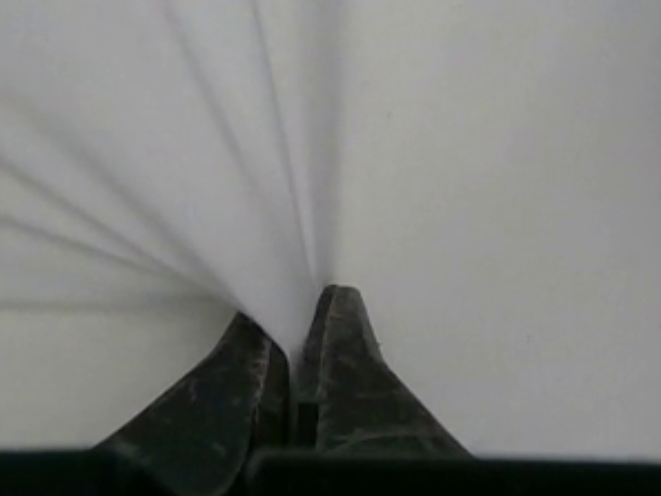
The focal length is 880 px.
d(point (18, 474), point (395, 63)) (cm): 14.3
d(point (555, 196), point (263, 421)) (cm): 10.5
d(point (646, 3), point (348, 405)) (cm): 13.6
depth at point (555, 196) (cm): 17.8
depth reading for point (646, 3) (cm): 18.8
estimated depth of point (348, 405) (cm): 9.3
